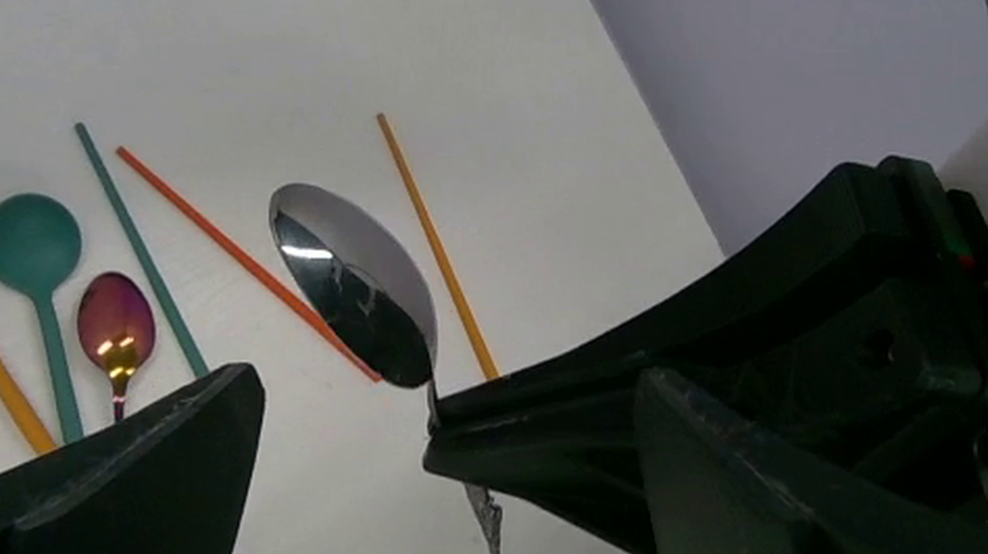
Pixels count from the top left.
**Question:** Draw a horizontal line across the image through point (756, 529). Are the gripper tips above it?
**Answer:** yes

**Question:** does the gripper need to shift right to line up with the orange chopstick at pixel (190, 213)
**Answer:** no

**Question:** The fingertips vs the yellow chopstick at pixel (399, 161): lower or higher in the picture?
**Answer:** lower

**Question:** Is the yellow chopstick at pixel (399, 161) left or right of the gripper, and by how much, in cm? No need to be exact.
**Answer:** left 5 cm

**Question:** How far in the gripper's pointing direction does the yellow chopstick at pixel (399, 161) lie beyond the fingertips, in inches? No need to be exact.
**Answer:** 12 in

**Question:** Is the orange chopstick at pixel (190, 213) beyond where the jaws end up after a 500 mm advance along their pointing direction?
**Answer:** no

